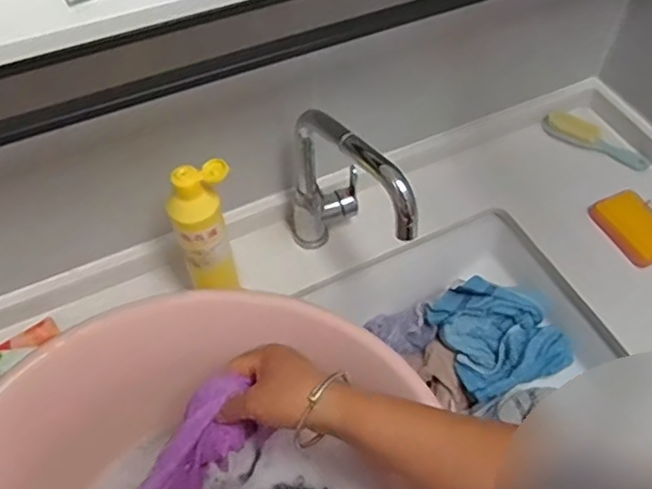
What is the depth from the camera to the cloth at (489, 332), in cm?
83.8
